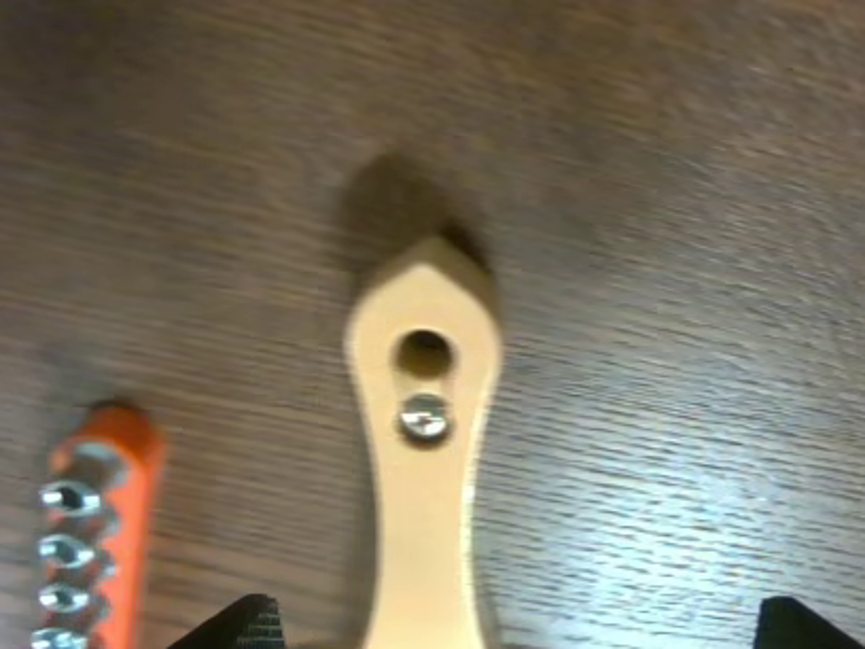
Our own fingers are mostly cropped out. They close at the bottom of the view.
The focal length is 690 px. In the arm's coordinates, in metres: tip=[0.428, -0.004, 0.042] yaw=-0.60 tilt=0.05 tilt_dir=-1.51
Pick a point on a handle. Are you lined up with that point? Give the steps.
Handle: at (420, 488)
Going straight down, the gripper lands at: (508, 439)
Error right in the image ≈ -0.017 m
Error up in the image ≈ -0.002 m
Image right, in the arm's axes = (cos(yaw), sin(yaw)) = (cos(-0.60), sin(-0.60)) = (0.825, -0.565)
Image up, in the arm's axes = (-sin(yaw), cos(yaw)) = (0.565, 0.825)
Move = error right × image right + error up × image up = -0.017 × (0.825, -0.565) + (-0.002) × (0.565, 0.825) = (-0.015, 0.008) m
New position = tip + move = (0.428, -0.004) + (-0.015, 0.008) = (0.413, 0.004) m
Length of the move = √((-0.015)² + 0.008²) = 0.017 m
Lined up (within 0.02 m)? 0.017 < 0.02, so yes
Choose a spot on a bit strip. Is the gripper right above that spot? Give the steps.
Bit strip: at (85, 573)
Going straight down, the gripper lands at: (508, 439)
Error right in the image ≈ -0.085 m
Error up in the image ≈ -0.022 m
Image right, in the arm's axes = (cos(yaw), sin(yaw)) = (cos(-0.60), sin(-0.60)) = (0.825, -0.565)
Image up, in the arm's axes = (-sin(yaw), cos(yaw)) = (0.565, 0.825)
Move = error right × image right + error up × image up = -0.085 × (0.825, -0.565) + (-0.022) × (0.565, 0.825) = (-0.083, 0.030) m
New position = tip + move = (0.428, -0.004) + (-0.083, 0.030) = (0.345, 0.026) m
Length of the move = √((-0.083)² + 0.030²) = 0.088 m
Lined up (within 0.02 m)? 0.088 ≥ 0.02, so no
